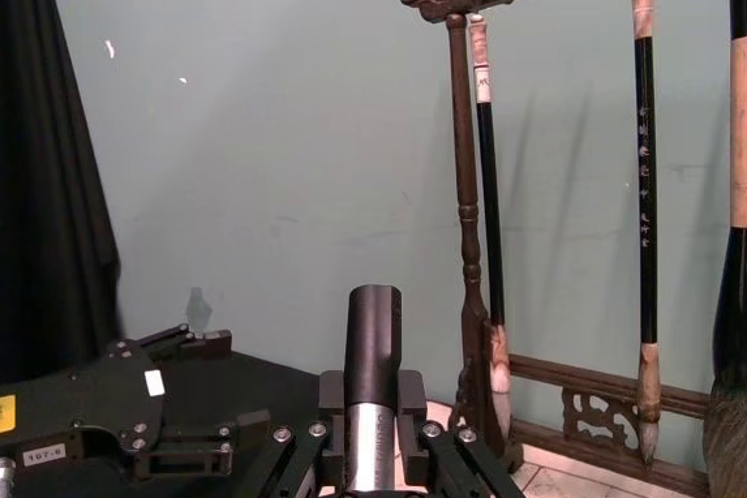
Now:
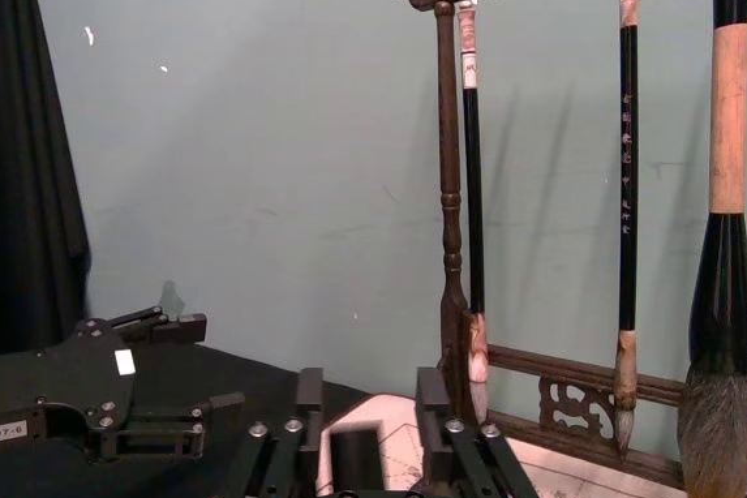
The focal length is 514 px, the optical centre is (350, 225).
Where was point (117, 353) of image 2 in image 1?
[147, 374]
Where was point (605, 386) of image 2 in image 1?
[628, 397]
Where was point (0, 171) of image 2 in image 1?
[31, 185]
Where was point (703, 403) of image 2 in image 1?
[728, 419]
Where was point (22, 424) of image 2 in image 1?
[61, 446]
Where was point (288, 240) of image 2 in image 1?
[310, 247]
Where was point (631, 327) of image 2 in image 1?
[653, 340]
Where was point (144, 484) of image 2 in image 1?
[177, 492]
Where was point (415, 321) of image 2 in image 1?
[437, 326]
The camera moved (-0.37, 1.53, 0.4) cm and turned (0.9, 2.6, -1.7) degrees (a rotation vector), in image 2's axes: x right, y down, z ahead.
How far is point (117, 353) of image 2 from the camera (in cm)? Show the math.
In image 1: (147, 374)
Lens distortion: small
Without the rotation = (147, 374) rotated by (-0.9, -2.6, 1.7) degrees = (114, 379)
Shift in y = 379 - 353 = 26 px
Pixels from centre = 379 - 225 = 154 px
Depth = (focal length × move down - pixels from centre × move ahead) / shift = (514 × 1.53 - 154 × 0.4) / 26 = (786.42 - 61.6) / 26 = 724.82 / 26 = 27.9 cm
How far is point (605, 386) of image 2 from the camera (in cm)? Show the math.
In image 1: (628, 397)
Lens distortion: small
Without the rotation = (628, 397) rotated by (-0.9, -2.6, 1.7) degrees = (595, 410)
Shift in y = 410 - 386 = 24 px
Pixels from centre = 410 - 225 = 185 px
Depth = (focal length × move down - pixels from centre × move ahead) / shift = (514 × 1.53 - 185 × 0.4) / 24 = (786.42 - 74) / 24 = 712.42 / 24 = 29.7 cm
